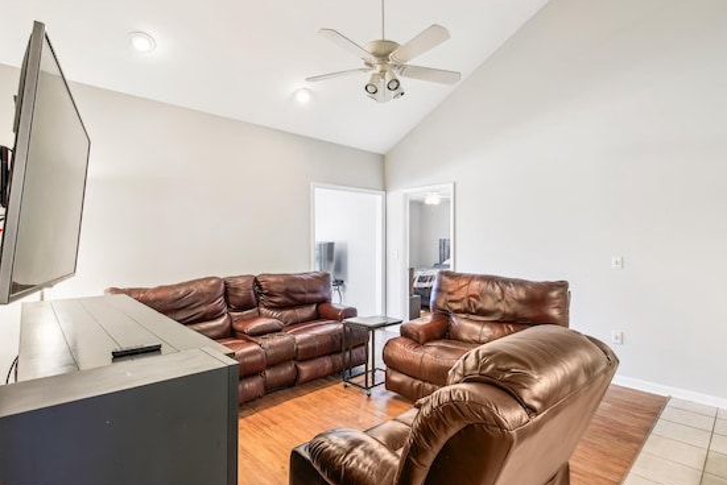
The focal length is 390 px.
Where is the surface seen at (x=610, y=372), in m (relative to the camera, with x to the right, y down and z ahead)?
(0.81, 0.43, 1.26)

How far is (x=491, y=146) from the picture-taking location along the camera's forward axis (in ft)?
14.9

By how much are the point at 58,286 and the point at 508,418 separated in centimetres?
355

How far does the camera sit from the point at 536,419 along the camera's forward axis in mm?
947

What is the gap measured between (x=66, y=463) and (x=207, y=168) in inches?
150

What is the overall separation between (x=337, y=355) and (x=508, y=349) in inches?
115

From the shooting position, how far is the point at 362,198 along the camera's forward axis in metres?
6.09

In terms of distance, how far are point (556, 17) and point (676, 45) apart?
1170 mm

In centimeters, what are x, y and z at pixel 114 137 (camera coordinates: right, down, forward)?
(-216, -91, 347)

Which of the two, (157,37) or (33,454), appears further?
(157,37)

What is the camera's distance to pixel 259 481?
2.25 meters

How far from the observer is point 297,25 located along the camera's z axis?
327 cm

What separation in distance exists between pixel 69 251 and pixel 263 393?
1.98 metres

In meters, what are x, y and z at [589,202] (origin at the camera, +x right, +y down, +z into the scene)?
(2.23, -0.40, 3.78)

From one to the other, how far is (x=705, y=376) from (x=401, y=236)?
3.63 m

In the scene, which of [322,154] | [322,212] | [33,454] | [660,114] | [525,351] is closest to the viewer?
[33,454]

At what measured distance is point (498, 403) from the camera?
3.01ft

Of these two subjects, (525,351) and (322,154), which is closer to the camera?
(525,351)

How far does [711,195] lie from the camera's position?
309 cm

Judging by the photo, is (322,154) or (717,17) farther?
(322,154)

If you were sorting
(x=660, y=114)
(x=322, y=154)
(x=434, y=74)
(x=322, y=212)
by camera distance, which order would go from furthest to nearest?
1. (x=322, y=212)
2. (x=322, y=154)
3. (x=660, y=114)
4. (x=434, y=74)

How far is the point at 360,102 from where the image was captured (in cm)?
451

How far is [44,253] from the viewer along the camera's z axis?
117cm
